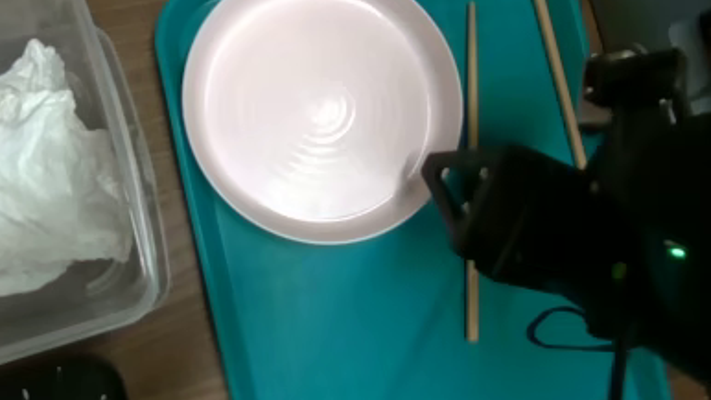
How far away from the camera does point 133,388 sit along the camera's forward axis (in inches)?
14.43

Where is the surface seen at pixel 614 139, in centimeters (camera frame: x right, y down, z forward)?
(12.2, -2.9, 30.0)

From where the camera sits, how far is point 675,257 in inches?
8.62

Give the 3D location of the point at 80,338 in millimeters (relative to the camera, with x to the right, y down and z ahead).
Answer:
(-163, 82, 337)

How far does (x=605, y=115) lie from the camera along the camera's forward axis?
34.1cm

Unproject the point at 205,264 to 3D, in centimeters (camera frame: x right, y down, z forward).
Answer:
(-9.6, 4.1, 37.5)

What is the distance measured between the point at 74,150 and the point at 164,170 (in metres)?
0.063

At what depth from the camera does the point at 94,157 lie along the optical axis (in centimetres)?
33.5

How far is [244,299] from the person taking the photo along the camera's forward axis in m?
0.388

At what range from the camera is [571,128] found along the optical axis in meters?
0.462

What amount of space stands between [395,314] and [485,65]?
0.628 ft

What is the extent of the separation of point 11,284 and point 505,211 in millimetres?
280

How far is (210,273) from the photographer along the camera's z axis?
0.376 m

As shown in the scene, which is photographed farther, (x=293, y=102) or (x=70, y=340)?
(x=293, y=102)

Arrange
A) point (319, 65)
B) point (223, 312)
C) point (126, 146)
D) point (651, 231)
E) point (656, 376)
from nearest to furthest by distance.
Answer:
1. point (651, 231)
2. point (126, 146)
3. point (223, 312)
4. point (319, 65)
5. point (656, 376)

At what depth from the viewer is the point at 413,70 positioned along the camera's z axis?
427 mm

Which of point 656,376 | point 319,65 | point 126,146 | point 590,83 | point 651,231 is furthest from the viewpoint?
point 656,376

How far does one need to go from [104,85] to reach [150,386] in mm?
197

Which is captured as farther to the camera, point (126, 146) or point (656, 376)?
point (656, 376)

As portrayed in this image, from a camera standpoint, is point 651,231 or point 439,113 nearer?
point 651,231

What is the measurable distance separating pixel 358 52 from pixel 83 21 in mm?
194

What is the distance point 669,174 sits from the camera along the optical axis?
214 mm

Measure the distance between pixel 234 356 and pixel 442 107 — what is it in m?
0.220
